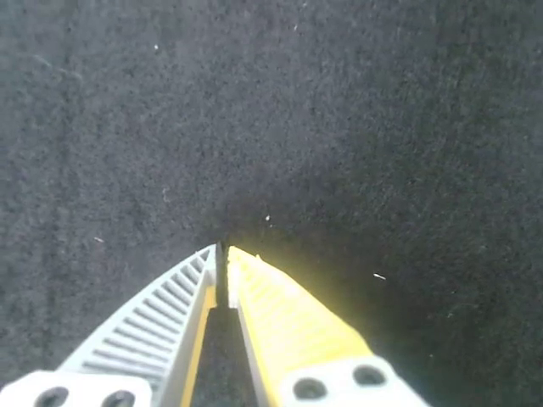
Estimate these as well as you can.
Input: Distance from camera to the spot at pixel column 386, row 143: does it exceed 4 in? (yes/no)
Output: yes
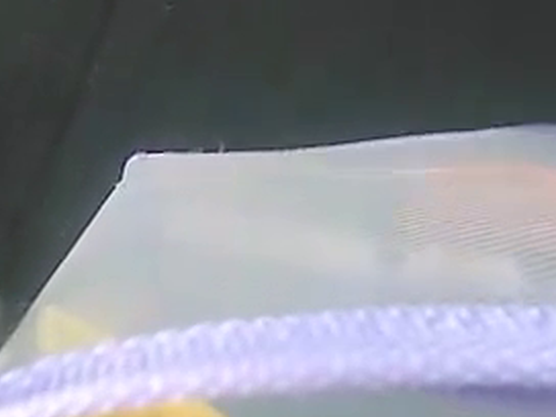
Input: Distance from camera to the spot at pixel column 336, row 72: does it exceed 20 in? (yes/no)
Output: no
